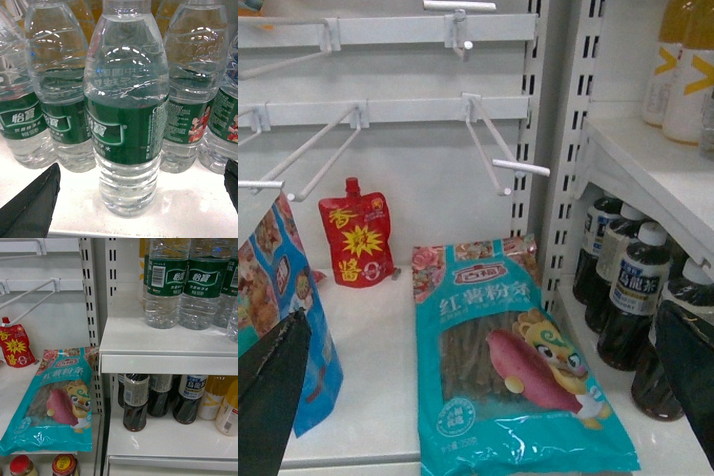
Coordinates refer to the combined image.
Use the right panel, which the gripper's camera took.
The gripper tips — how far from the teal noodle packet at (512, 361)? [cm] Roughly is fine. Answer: Estimated at 38 cm.
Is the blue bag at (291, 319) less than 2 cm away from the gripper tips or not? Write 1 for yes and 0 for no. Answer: 0
